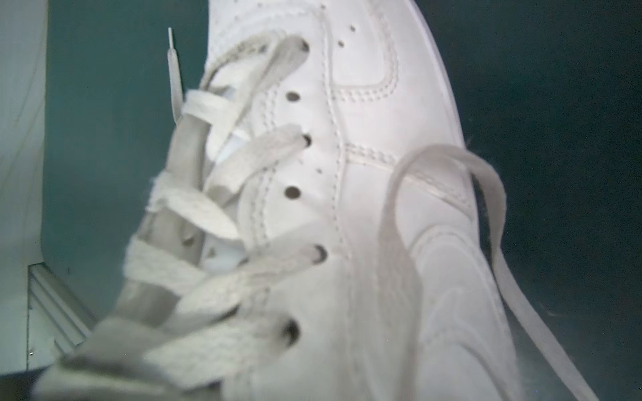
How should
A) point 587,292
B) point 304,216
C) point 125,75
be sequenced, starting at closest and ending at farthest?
point 304,216
point 587,292
point 125,75

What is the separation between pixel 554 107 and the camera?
0.303 feet

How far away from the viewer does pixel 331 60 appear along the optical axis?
0.245 ft

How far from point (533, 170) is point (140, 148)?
0.292 m

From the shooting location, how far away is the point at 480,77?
0.102 metres

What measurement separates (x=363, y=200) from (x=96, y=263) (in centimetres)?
34.3

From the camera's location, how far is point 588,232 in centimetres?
9.0

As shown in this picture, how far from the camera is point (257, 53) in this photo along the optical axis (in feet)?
0.242

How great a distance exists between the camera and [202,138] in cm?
7.0

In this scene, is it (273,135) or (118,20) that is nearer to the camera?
(273,135)

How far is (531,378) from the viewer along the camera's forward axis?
0.327 feet

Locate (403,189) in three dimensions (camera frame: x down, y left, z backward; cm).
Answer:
(-0.2, -2.6, -7.3)

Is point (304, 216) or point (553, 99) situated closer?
point (304, 216)

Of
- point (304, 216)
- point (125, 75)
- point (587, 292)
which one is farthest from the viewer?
point (125, 75)

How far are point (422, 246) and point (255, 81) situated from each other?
0.071 metres

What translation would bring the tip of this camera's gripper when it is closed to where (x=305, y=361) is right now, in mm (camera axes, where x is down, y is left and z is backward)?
(-18, 9, 46)

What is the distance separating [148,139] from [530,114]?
0.902 ft

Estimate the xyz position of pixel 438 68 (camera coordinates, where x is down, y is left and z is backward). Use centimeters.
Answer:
(-4.9, -4.6, -9.2)

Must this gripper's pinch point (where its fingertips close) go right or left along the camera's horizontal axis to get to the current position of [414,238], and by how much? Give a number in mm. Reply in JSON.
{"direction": "right", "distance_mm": 23}

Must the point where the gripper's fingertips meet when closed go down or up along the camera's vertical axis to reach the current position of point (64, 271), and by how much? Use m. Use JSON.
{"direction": "down", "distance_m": 0.041}

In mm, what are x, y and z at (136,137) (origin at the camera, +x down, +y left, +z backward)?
(-54, 181, -215)

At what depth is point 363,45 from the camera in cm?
8.0

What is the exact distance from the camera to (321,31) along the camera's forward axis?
7.6 centimetres

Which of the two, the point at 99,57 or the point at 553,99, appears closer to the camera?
the point at 553,99

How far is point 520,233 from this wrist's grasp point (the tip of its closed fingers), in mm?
89
